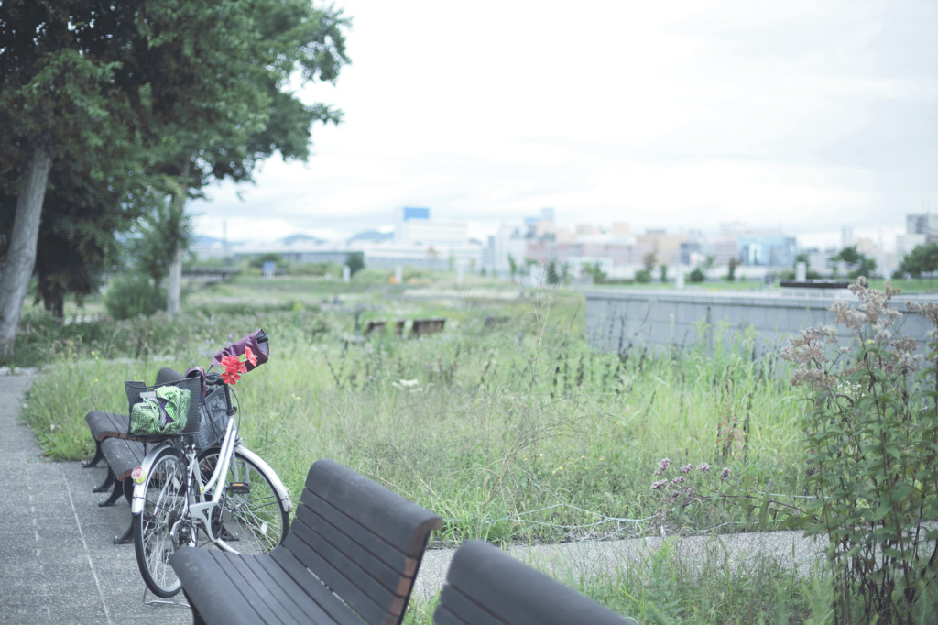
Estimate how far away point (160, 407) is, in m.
3.766
